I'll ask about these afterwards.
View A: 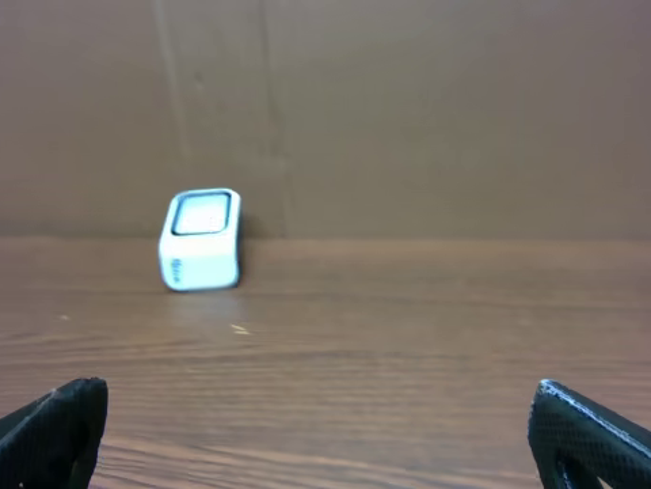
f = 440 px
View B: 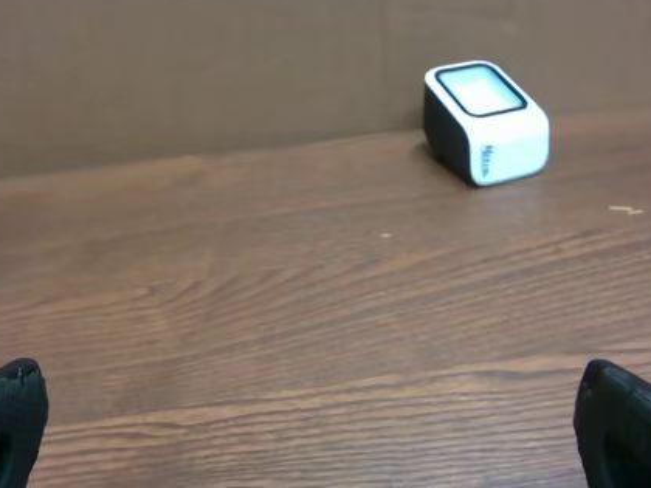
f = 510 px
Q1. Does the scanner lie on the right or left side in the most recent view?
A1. right

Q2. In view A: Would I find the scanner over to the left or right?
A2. left

